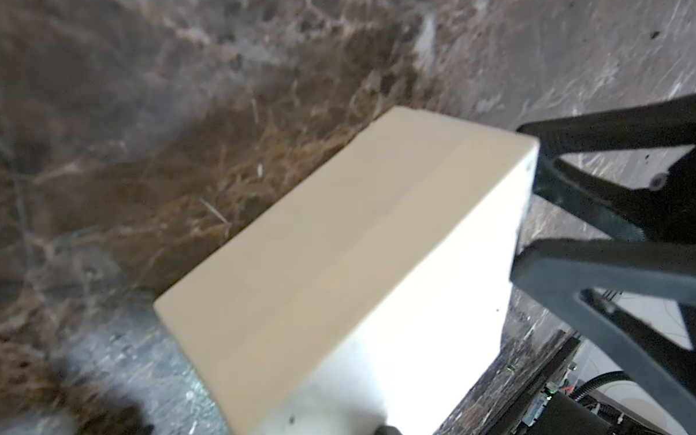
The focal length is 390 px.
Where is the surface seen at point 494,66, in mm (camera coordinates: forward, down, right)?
(144, -47, 46)

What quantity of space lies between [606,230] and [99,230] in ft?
0.55

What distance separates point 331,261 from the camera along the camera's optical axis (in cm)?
7.7

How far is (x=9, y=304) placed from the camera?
0.05 m

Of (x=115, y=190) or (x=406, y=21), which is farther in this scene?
(x=406, y=21)

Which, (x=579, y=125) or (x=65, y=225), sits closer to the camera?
(x=65, y=225)

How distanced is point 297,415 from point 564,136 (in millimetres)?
112

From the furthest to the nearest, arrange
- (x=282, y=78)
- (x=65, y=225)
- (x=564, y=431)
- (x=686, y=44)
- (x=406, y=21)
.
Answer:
(x=564, y=431) → (x=686, y=44) → (x=406, y=21) → (x=282, y=78) → (x=65, y=225)

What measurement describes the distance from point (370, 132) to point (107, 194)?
0.218 feet

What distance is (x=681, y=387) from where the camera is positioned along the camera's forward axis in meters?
0.13

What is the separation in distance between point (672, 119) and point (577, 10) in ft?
0.22

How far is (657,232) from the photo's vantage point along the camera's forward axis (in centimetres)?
15.9

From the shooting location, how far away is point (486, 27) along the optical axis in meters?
0.13

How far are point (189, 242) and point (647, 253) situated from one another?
4.08 inches

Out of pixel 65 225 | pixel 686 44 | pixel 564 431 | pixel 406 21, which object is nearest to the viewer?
pixel 65 225

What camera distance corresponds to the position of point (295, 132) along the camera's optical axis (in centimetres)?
8.9

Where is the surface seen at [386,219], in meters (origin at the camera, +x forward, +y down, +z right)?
(0.084, 0.001, 0.007)

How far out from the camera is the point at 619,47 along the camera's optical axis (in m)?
0.23

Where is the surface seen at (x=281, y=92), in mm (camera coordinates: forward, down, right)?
(82, -25, -15)

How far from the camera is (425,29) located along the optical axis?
11.0 centimetres

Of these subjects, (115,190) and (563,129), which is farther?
(563,129)

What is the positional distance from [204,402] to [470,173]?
0.281 feet

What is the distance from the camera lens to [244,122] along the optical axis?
78mm
